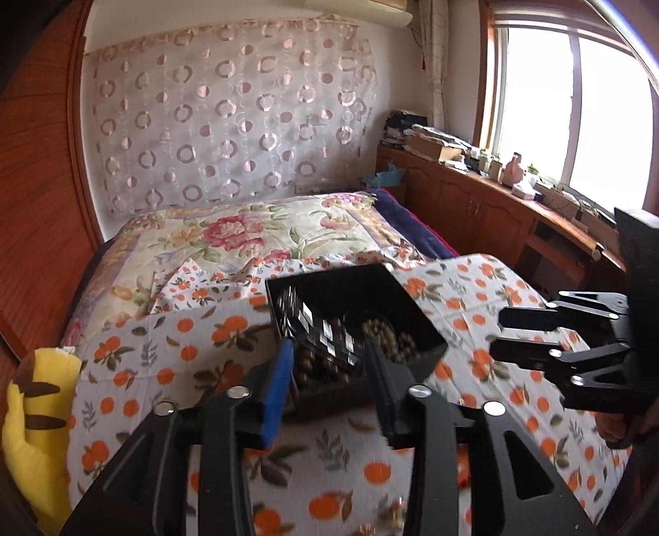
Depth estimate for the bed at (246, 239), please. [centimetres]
95.9 centimetres.
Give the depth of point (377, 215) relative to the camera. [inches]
48.2 inches, roughly.
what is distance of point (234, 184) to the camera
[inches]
71.3 inches, roughly.
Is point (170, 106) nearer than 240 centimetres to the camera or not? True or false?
True
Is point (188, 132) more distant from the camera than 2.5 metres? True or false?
False
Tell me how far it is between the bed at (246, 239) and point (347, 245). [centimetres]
Roughly 39.6 centimetres.
